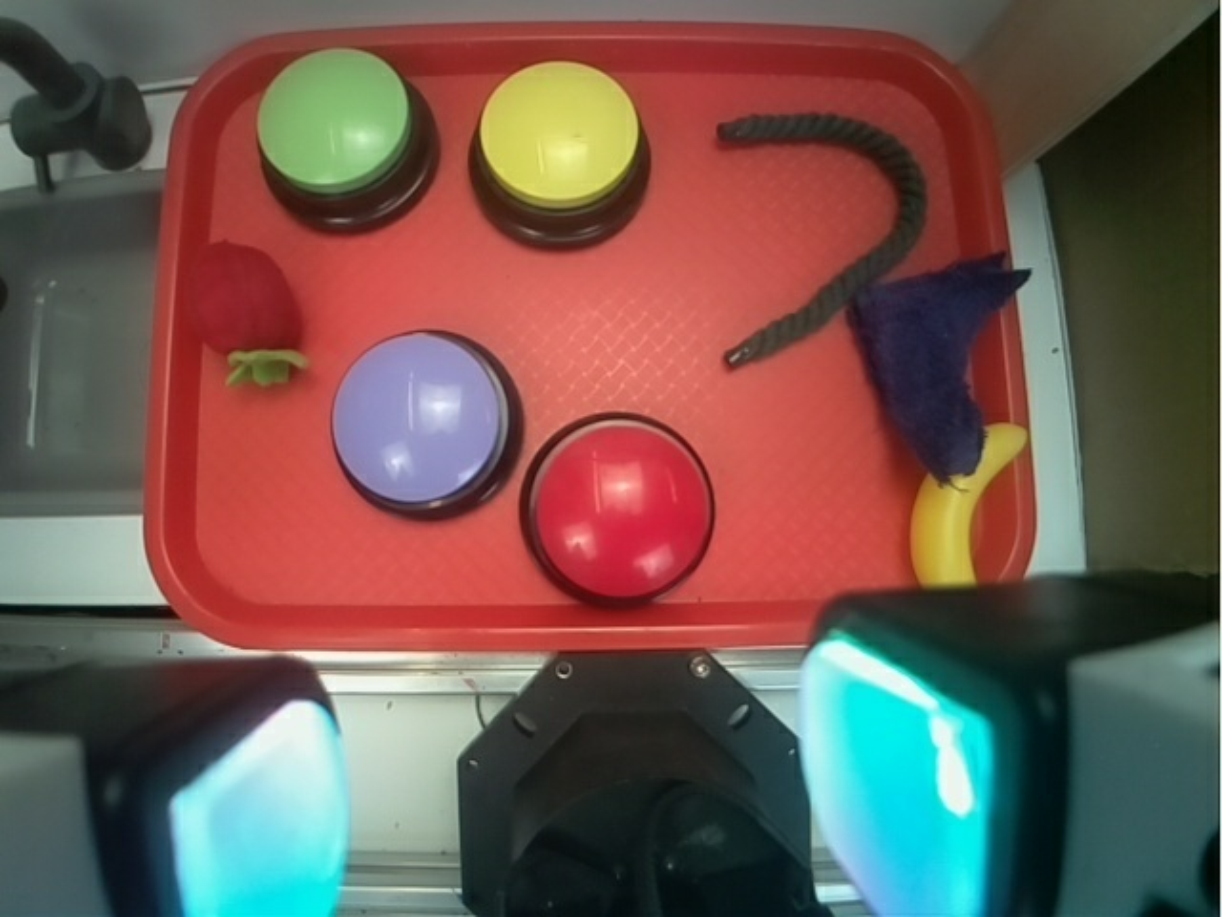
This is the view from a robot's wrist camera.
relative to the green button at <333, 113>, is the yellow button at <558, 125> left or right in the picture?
right
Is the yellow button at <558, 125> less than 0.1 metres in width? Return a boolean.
True
